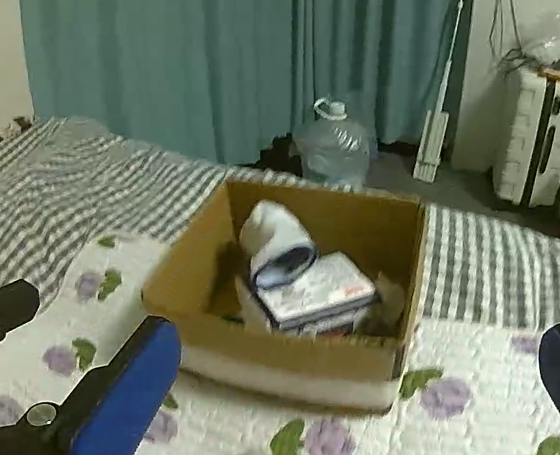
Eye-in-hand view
Operator: So how far away from us is the spot at (x=322, y=74) in this picture (feet)? Answer in a sentence.
Robot: The estimated depth of the spot at (x=322, y=74) from the camera is 7.4 feet.
Operator: Can you tell how far the spot at (x=165, y=8) is from the camera (feet)? Answer in a sentence.
Robot: The spot at (x=165, y=8) appears at a camera distance of 4.3 feet.
Operator: Which has the larger distance to the camera, the spot at (x=47, y=88) or the spot at (x=163, y=10)? Answer in a sentence.
Robot: Of the spot at (x=47, y=88) and the spot at (x=163, y=10), the more distant from the viewpoint is the spot at (x=163, y=10).
Operator: I'm wondering how far the spot at (x=296, y=42) is from the spot at (x=47, y=88). [feet] Reply in plain English.
Robot: Straight-line distance, the spot at (x=47, y=88) to the spot at (x=296, y=42): 4.8 feet.
Operator: Is the spot at (x=436, y=140) out past 10 feet from the camera?
Robot: no
Operator: need distance the spot at (x=322, y=74) to the spot at (x=163, y=10)
[feet] Answer in a sentence.
Robot: Going straight from the spot at (x=322, y=74) to the spot at (x=163, y=10) covers 3.7 feet.
Operator: From the camera, how far is the spot at (x=296, y=42) (feet)? Answer in a sentence.
Robot: From where the picture was taken, the spot at (x=296, y=42) is about 7.1 feet away.
